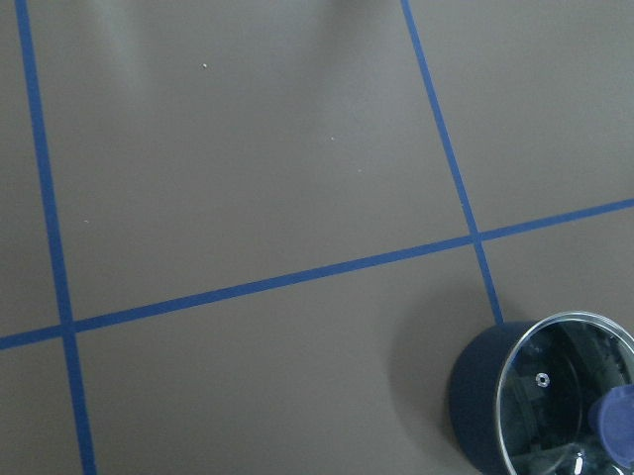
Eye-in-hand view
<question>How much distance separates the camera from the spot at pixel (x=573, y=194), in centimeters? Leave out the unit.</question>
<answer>54.0</answer>
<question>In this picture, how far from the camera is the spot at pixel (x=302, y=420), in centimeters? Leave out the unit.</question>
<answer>41.5</answer>
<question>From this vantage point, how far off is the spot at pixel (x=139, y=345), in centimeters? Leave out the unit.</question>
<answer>39.3</answer>
